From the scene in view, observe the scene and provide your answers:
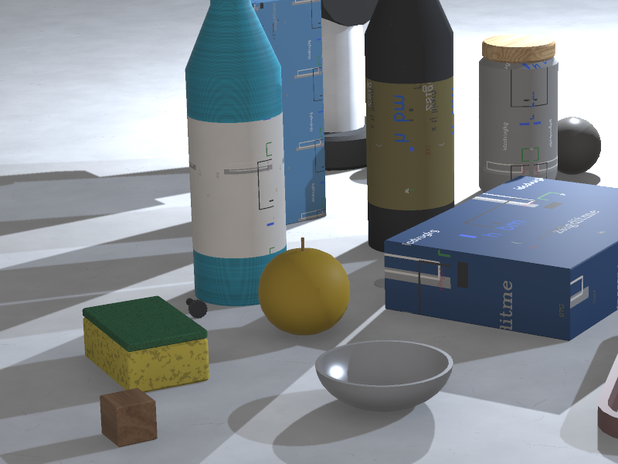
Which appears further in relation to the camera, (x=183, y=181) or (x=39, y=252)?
(x=183, y=181)

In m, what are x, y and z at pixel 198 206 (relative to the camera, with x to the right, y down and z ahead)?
(-0.088, -0.020, 1.602)

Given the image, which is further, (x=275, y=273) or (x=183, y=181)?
(x=183, y=181)

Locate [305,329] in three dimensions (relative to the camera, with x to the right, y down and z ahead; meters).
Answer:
(-0.003, 0.074, 1.516)

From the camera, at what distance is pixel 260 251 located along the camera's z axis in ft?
5.25

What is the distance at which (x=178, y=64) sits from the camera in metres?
2.57

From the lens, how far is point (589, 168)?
1.97m

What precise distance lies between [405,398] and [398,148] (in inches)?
15.79

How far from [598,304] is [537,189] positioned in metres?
0.20

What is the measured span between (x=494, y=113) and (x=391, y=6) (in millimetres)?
226

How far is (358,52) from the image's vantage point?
202.4cm

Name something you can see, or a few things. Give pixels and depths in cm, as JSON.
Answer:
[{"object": "jar", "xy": [517, 109], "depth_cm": 186.4}, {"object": "bowl", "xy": [384, 370], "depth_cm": 142.8}]

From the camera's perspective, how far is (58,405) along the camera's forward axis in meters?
1.41

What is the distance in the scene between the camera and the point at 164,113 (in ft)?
7.54

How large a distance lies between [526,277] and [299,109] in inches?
14.80

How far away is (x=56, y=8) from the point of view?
3008 millimetres

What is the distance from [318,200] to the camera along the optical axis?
184.9cm

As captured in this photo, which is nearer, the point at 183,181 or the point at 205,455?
the point at 205,455
